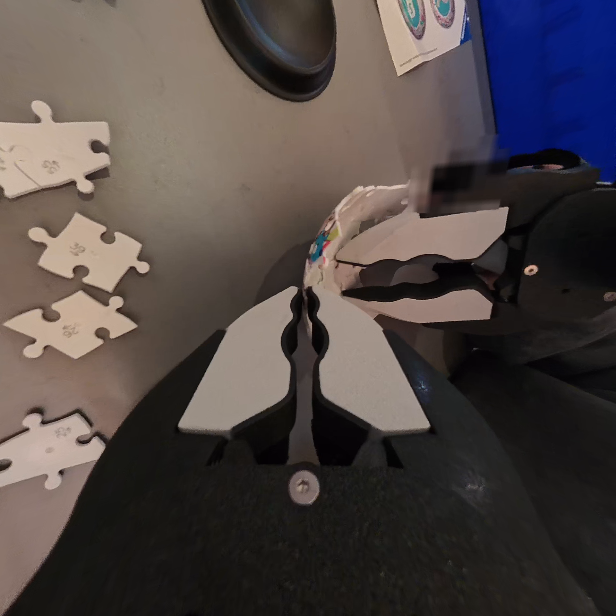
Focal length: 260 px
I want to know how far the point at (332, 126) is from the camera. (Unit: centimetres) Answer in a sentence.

The point at (332, 126) sits 18.7 centimetres from the camera.

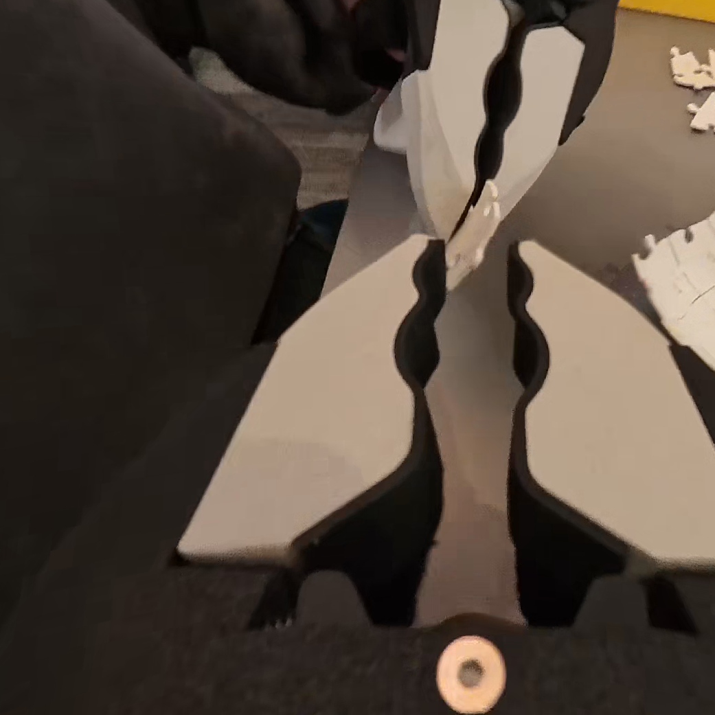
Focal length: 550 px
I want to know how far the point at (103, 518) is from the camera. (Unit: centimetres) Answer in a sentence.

The point at (103, 518) sits 7.7 centimetres from the camera.

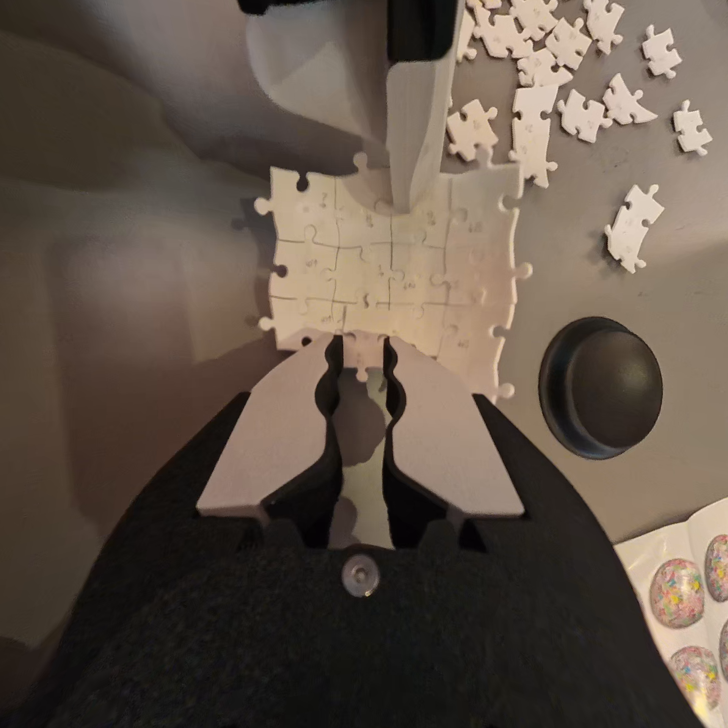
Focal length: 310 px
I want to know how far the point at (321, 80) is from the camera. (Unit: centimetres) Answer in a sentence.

The point at (321, 80) sits 8.9 centimetres from the camera.

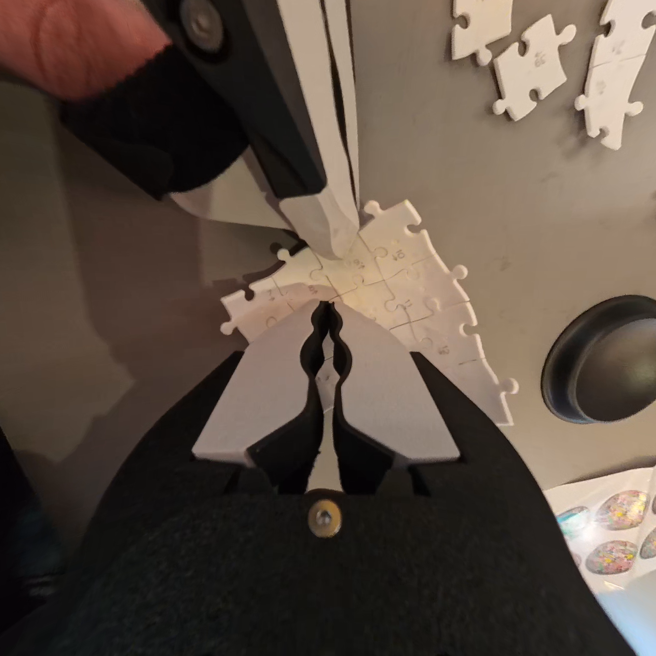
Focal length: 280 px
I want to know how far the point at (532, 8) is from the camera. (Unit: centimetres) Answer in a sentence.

The point at (532, 8) sits 11.7 centimetres from the camera.

